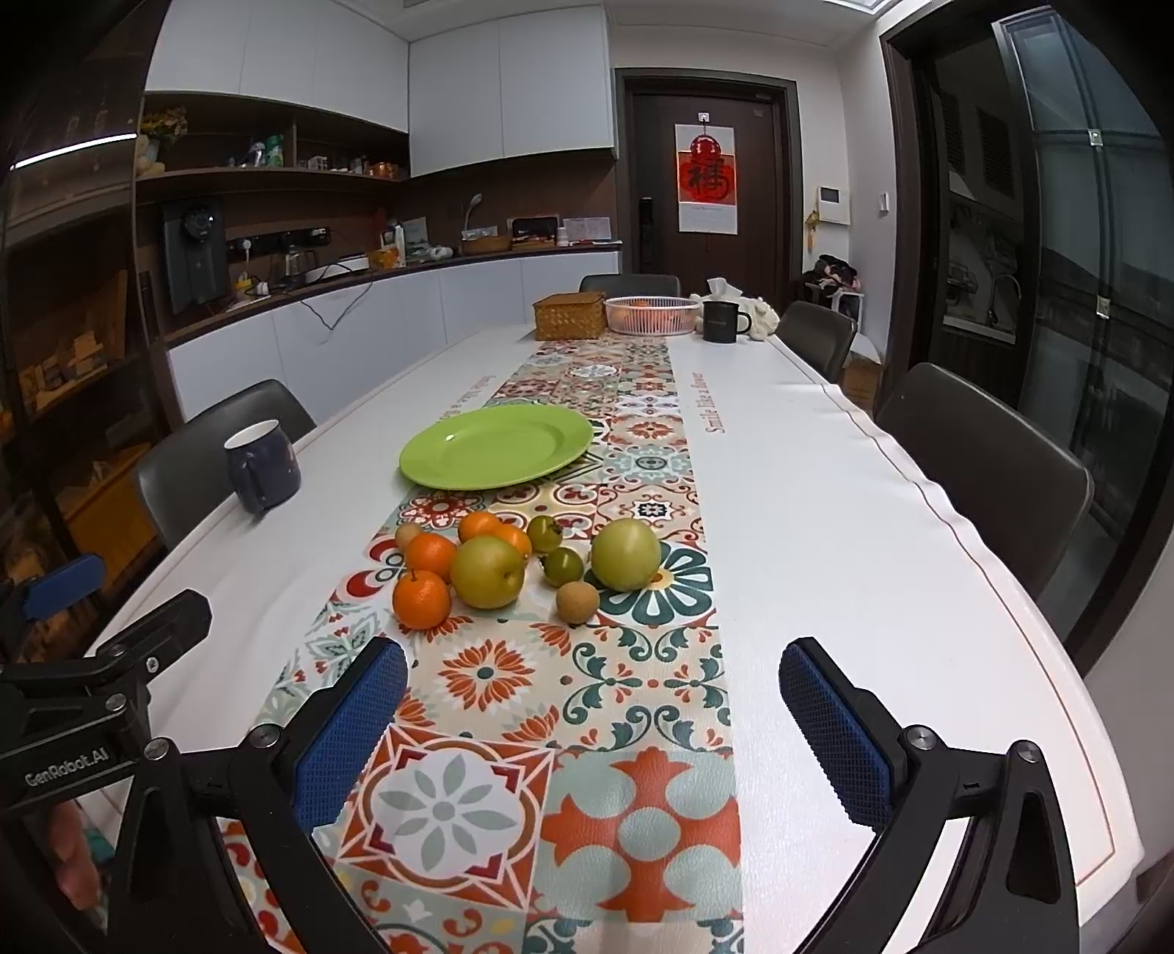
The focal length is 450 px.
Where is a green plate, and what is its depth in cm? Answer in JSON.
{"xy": [503, 445], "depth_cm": 51.7}
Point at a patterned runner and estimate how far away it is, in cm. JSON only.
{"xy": [544, 796], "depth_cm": 18.6}
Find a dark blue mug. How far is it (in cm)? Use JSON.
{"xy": [263, 465], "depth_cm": 41.0}
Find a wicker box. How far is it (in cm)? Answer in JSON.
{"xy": [564, 316], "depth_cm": 103.3}
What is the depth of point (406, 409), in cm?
69.3
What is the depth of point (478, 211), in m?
2.019
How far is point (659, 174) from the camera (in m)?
1.988
